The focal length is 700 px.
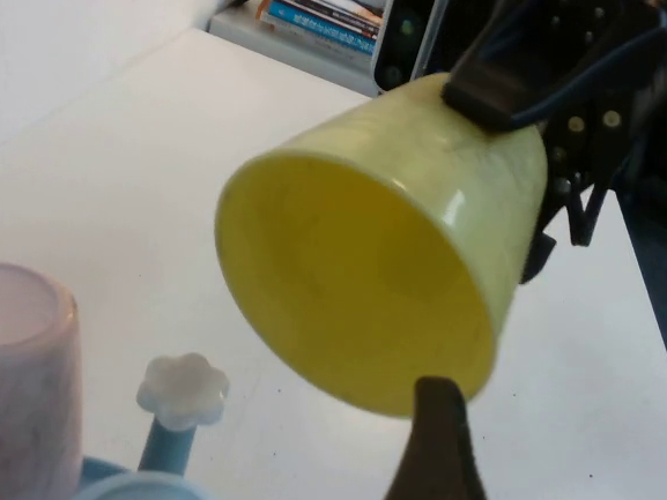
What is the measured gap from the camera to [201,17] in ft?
3.289

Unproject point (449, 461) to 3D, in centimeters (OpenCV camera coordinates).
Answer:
(1.4, 2.5, 8.4)

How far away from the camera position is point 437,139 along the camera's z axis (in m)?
0.184

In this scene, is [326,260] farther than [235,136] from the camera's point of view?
No

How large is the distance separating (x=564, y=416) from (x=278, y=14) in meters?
0.770

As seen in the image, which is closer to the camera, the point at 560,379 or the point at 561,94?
the point at 561,94

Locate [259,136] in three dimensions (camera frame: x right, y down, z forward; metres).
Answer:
(-0.087, -0.134, 0.827)

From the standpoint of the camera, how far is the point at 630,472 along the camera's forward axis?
1.746 feet

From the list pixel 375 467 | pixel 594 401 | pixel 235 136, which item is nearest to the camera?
pixel 375 467

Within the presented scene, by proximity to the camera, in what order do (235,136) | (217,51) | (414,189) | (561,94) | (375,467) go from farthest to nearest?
(217,51)
(235,136)
(375,467)
(561,94)
(414,189)

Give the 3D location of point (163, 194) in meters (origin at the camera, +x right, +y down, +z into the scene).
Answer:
(-0.160, -0.052, 0.661)

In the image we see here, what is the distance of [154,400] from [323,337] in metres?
0.076

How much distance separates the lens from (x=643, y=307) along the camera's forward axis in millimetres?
762

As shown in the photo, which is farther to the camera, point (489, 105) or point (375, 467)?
point (375, 467)

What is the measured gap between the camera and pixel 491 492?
47.4 cm

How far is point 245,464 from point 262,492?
0.073 feet

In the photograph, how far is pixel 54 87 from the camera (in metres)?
0.694

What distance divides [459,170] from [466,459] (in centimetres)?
10.6

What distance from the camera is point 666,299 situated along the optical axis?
2241 mm

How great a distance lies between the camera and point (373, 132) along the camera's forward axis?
180 millimetres

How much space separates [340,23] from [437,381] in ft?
3.341

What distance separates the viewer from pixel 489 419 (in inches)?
21.00

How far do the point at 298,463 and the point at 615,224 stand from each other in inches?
25.53
